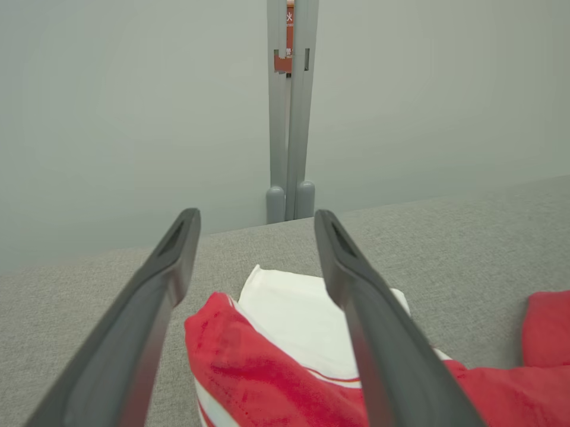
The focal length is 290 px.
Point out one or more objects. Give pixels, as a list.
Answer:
- garment (260, 350)

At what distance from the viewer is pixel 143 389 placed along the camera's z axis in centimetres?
6.1

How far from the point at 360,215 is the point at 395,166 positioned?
0.367 metres

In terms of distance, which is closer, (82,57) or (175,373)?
(175,373)

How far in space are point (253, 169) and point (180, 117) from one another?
0.171 m

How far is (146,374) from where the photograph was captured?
62mm

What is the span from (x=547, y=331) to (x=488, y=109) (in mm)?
609

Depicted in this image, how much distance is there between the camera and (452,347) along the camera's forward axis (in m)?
0.207

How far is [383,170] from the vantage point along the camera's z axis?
26.37 inches

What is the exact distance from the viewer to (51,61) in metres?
0.366

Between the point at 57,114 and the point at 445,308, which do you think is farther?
the point at 57,114

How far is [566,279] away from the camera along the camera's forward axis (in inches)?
10.30

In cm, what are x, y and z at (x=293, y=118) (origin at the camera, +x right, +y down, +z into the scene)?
(1.6, -17.7, 53.7)

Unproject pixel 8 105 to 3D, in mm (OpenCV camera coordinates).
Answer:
(-424, -166, 378)

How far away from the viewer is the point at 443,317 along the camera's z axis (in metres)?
0.226

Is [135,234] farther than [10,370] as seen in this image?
Yes

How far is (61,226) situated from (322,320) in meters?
0.558

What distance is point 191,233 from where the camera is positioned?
0.293 feet
